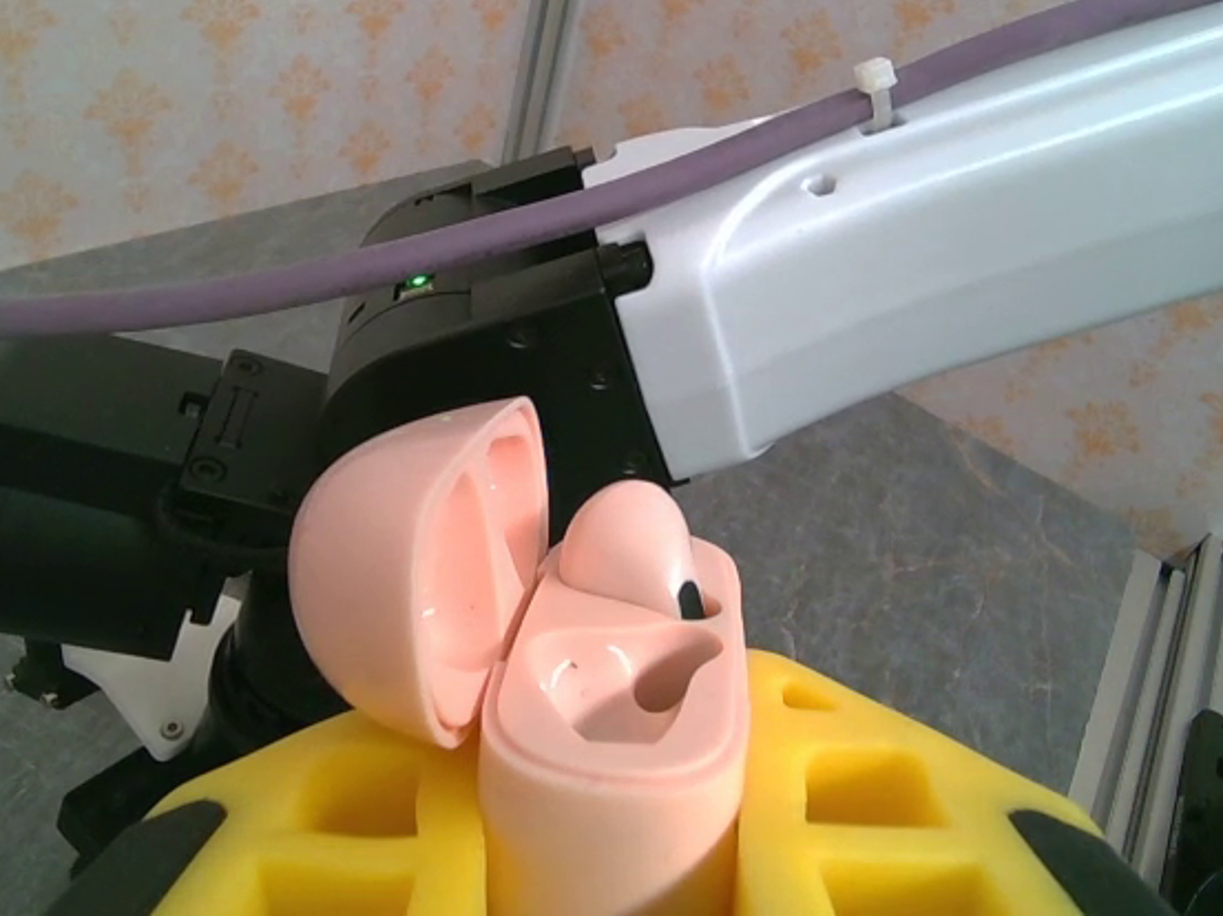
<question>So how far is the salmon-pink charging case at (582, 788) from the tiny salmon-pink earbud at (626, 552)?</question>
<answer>approximately 3 centimetres</answer>
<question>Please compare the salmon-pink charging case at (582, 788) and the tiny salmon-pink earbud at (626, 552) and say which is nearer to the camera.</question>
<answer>the salmon-pink charging case</answer>
